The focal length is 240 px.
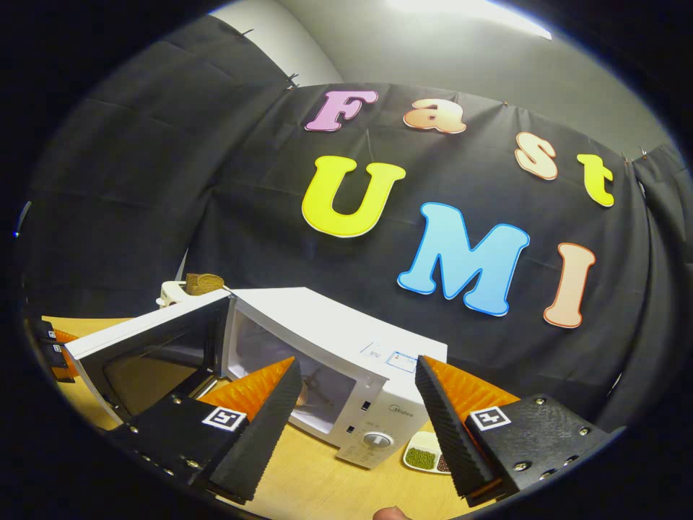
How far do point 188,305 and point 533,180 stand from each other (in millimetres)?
971

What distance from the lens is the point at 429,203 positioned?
2.130ft

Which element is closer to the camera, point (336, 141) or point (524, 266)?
point (524, 266)

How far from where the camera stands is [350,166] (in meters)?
0.747

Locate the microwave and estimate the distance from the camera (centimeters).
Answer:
(336,347), 30.6 centimeters

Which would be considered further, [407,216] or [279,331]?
[407,216]

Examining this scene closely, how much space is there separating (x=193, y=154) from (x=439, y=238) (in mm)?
1181

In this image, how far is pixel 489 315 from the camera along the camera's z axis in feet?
1.787

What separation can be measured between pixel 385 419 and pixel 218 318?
13.09 inches

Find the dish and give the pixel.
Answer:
[426,456]

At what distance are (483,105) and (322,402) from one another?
1.231 metres

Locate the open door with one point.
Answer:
(142, 347)

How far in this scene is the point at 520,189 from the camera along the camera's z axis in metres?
0.547

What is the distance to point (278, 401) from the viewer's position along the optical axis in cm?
9.6

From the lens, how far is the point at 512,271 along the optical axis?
53.5cm

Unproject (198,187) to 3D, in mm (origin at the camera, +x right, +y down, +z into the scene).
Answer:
(-699, -389, 880)

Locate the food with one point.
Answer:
(304, 391)

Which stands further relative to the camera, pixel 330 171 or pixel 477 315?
pixel 330 171

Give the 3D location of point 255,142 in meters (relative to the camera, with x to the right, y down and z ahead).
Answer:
(-0.453, -0.650, 0.934)

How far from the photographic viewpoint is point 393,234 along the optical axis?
678 mm

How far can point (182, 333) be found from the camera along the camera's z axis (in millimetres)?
283
